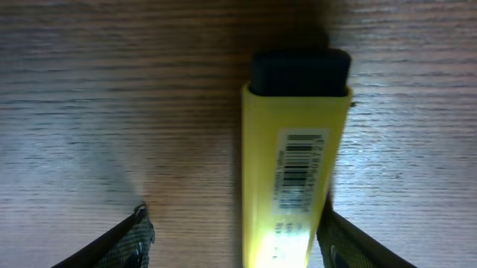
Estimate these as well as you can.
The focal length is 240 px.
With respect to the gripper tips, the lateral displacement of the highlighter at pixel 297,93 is 15 mm to the right.
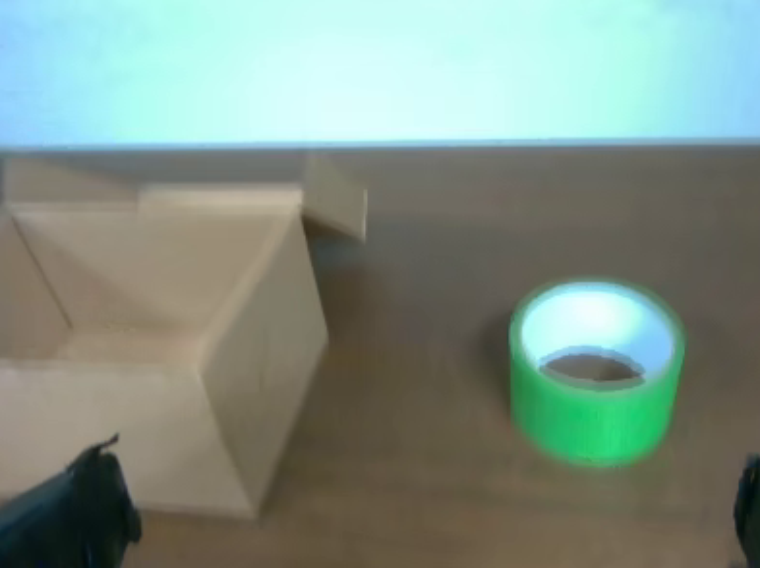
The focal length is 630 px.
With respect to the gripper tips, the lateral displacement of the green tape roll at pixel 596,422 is 75 mm to the right.
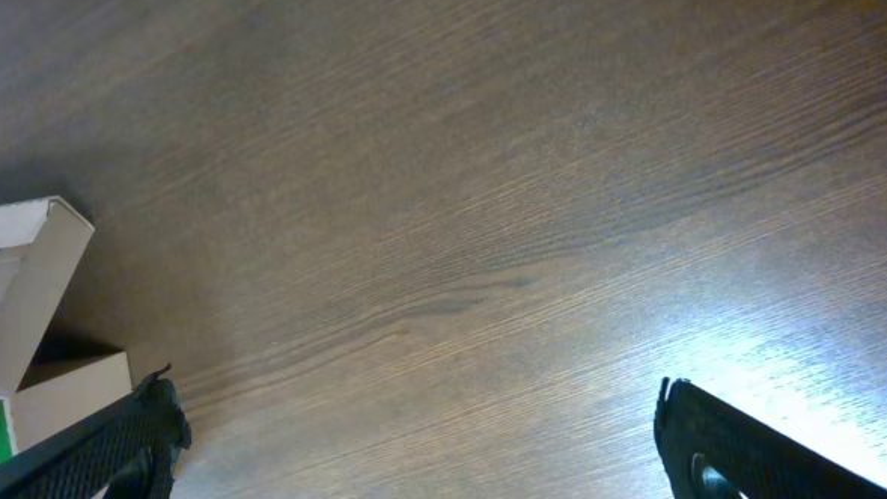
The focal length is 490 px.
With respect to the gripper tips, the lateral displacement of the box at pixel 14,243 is 305 mm to the left.
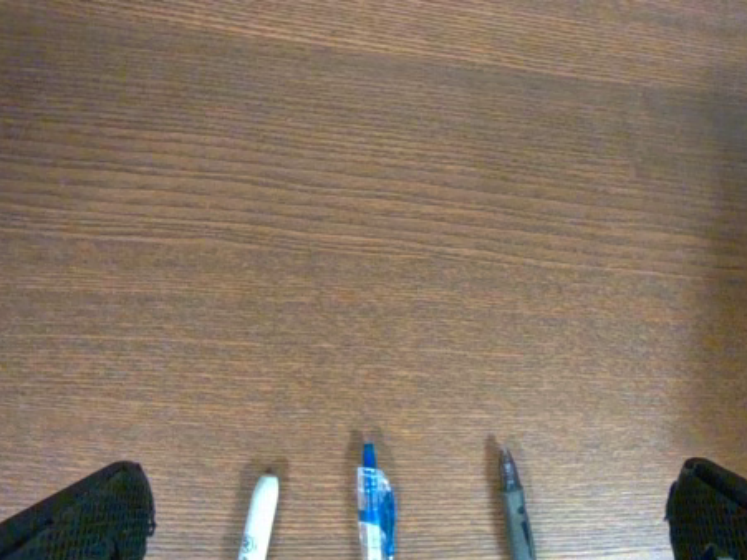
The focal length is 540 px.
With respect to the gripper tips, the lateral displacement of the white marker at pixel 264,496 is 66 mm to the left.
